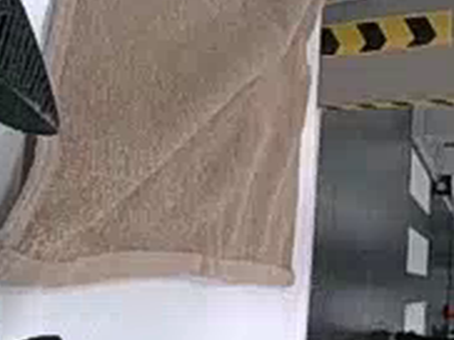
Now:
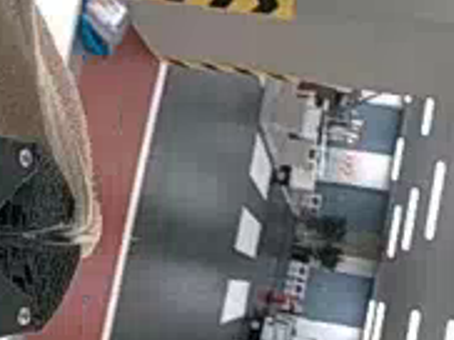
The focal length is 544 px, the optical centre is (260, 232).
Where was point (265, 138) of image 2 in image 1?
[420, 152]
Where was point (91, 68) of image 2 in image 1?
hidden
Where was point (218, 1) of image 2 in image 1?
[370, 45]
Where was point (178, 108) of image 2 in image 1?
[335, 148]
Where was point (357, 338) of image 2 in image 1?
out of view
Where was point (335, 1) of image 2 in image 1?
out of view
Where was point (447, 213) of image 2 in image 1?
out of view
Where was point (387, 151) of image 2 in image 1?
out of view
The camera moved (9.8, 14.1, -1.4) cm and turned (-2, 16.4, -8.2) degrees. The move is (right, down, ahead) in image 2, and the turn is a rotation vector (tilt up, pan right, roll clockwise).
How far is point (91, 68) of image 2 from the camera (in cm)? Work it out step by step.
Match in image 1: hidden, so can't triangulate
Estimated depth ≈ 234.8 cm
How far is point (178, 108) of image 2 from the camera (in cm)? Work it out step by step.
Match in image 1: (335, 148)
Lens distortion: small
Without the rotation = (335, 148) rotated by (2, -16.4, 8.2) degrees = (191, 129)
Shift in y = 129 - 108 = 21 px
Pixels from centre = 129 - 232 = -103 px
Depth = (focal length · move down - pixels from centre · move ahead) / shift = (544 · 14.1 - (-103) · (-1.4)) / 21 = (7670.4 - 144.2) / 21 = 7526.2 / 21 = 358.4 cm
